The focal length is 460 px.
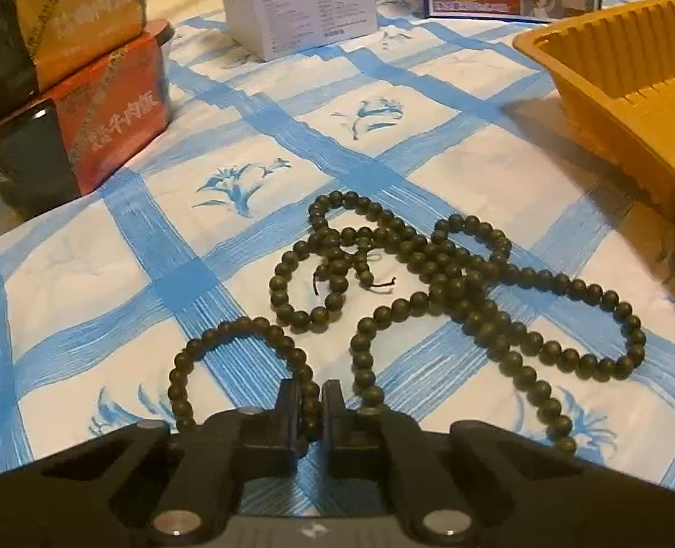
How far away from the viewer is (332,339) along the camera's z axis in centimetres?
18.5

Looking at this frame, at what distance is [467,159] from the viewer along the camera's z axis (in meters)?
0.263

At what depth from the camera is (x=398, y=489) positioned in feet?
0.233

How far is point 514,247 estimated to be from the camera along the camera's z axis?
0.208 m

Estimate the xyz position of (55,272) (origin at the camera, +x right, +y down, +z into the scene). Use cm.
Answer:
(-16.2, -0.1, 23.1)

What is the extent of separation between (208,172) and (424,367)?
19.1 cm

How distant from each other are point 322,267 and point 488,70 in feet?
0.862

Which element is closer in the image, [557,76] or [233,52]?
[557,76]

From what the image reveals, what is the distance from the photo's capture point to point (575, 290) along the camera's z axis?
0.602 ft

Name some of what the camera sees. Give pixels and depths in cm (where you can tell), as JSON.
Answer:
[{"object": "blue-checked tablecloth", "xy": [387, 146], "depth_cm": 28.1}, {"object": "dark bead necklace", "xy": [449, 288]}, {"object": "yellow tray", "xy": [628, 66], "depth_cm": 27.6}]

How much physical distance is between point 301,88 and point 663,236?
11.33 inches

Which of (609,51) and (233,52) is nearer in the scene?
(609,51)

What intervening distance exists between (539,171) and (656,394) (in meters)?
0.149

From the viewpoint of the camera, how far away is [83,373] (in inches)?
7.24

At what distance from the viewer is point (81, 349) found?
0.193 m

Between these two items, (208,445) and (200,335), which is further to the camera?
(200,335)

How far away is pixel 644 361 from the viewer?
155 mm

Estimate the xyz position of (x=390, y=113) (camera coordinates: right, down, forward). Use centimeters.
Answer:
(3.8, -11.3, 31.1)
